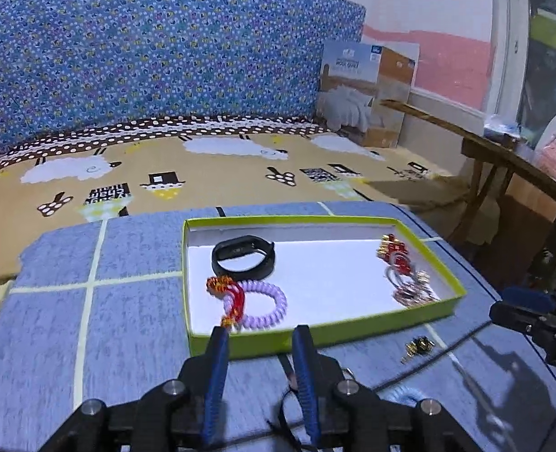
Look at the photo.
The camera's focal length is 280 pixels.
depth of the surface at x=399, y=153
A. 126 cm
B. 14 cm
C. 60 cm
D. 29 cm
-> A
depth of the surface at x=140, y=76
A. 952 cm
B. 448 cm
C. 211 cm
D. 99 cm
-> D
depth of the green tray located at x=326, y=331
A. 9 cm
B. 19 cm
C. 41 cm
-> B
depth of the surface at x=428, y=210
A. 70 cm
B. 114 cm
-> A
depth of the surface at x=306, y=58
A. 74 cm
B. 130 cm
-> B
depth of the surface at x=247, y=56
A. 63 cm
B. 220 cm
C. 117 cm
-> C
